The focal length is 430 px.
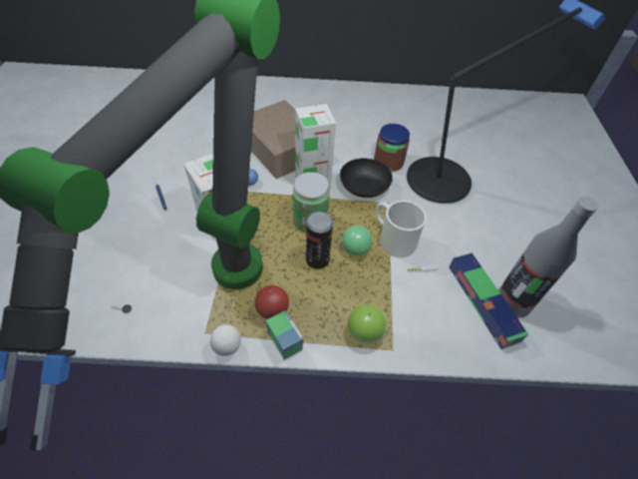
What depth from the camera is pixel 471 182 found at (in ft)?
3.639

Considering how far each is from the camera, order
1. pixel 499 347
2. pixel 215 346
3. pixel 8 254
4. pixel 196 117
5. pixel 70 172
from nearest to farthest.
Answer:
pixel 70 172
pixel 215 346
pixel 499 347
pixel 8 254
pixel 196 117

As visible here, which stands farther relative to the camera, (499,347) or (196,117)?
(196,117)

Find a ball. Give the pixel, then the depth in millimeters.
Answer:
[225,340], 775 millimeters

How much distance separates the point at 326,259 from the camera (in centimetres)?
92.2

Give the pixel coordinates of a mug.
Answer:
(403, 218)

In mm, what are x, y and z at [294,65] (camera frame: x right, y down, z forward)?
(-77, -550, 1373)

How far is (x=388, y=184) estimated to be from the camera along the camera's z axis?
108.3 centimetres

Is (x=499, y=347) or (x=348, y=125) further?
(x=348, y=125)

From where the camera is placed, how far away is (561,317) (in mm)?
892

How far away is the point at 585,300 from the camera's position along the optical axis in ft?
3.018

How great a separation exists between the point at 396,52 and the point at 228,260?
0.877 m

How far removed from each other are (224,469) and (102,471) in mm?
362

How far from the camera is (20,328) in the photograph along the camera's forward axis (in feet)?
1.622

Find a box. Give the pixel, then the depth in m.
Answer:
[314,141], 0.961 m

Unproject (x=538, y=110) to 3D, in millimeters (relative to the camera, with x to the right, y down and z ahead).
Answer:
(683, -401, 1348)

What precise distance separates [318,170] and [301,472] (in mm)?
913

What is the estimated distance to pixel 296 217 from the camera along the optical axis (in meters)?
0.976

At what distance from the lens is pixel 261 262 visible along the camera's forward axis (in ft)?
2.983

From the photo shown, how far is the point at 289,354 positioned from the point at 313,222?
25.6cm
